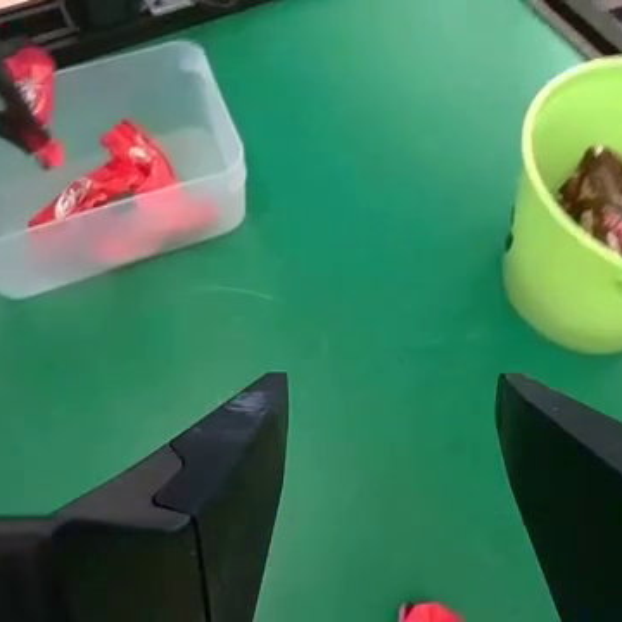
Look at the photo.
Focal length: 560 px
In the wrist camera view, aligning the jaws with the red candy bar at x=30, y=82 takes a move of 18.5 cm left and 6.5 cm up.
Looking through the camera, the red candy bar at x=30, y=82 is about 29.8 cm away.
